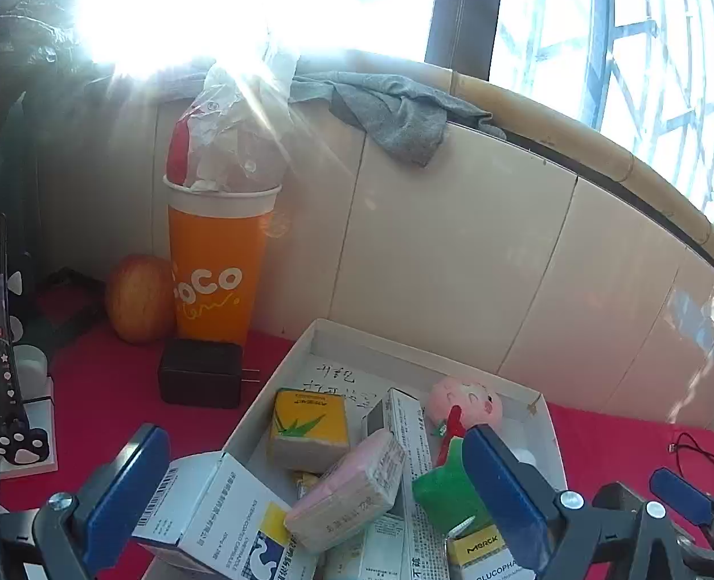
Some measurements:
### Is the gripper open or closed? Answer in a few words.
The gripper is open.

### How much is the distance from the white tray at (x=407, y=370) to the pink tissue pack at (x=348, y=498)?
8.3 in.

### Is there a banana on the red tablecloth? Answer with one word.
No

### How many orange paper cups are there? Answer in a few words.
One orange cup.

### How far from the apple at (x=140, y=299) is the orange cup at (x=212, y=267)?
3.5 in.

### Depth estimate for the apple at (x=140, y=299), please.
10.2 in.

